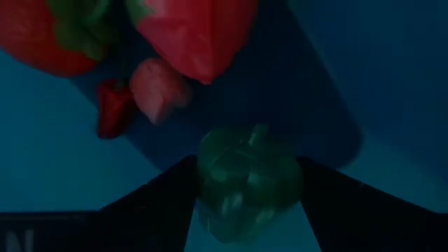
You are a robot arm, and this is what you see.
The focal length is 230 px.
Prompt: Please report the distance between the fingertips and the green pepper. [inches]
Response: 1.0 in

